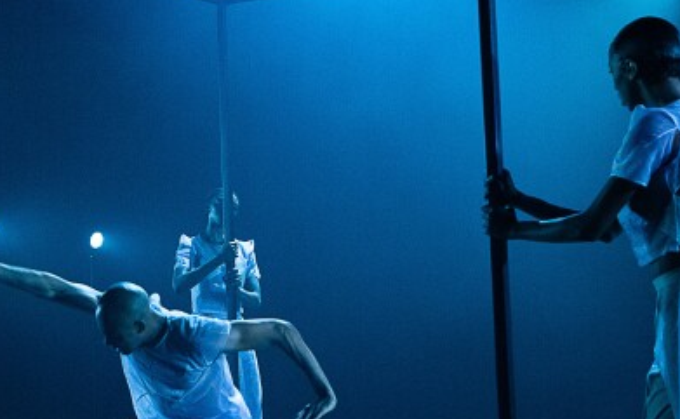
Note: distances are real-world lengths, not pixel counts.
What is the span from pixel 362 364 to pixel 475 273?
3.91ft

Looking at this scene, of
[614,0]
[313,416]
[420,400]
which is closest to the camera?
[313,416]

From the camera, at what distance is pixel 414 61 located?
10454 millimetres

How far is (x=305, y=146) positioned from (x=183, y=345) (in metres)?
5.98

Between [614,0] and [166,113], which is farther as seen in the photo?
[166,113]

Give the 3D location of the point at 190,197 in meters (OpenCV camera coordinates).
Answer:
(-1.27, -0.10, 11.60)

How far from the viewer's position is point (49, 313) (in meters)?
12.1

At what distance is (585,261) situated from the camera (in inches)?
384

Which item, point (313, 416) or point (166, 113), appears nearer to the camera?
point (313, 416)

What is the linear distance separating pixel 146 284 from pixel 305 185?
76.5 inches

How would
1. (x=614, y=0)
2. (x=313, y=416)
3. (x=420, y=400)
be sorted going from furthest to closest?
1. (x=420, y=400)
2. (x=614, y=0)
3. (x=313, y=416)

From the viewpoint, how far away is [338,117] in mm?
10777

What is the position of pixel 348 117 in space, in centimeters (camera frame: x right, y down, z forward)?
(7, -72, 1075)

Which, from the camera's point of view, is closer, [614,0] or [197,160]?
[614,0]

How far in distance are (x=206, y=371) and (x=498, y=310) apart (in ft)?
5.40

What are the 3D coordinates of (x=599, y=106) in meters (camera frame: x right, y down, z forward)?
(1.78, -0.70, 9.49)

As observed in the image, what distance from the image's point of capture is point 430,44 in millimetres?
10412

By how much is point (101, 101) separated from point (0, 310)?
6.82ft

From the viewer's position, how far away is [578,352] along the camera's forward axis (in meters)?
9.82

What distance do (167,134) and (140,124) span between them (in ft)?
0.82

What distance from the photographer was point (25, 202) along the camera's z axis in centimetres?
1146

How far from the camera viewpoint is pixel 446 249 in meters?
10.5

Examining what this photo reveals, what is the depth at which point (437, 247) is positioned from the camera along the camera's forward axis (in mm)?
10536
